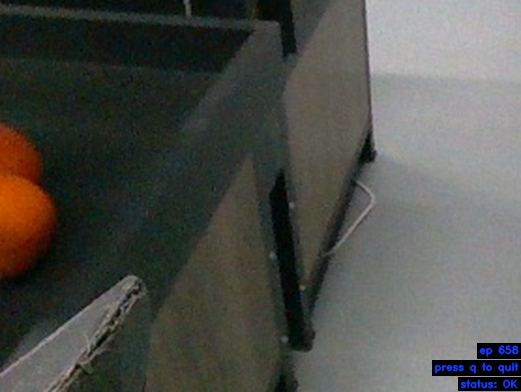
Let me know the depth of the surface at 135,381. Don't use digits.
ten centimetres

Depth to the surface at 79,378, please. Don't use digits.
nine centimetres

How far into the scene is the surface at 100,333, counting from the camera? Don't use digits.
nine centimetres

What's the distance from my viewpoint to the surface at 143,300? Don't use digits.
ten centimetres

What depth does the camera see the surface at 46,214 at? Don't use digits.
seventy-four centimetres

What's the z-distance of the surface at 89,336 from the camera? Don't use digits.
nine centimetres

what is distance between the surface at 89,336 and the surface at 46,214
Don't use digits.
sixty-seven centimetres

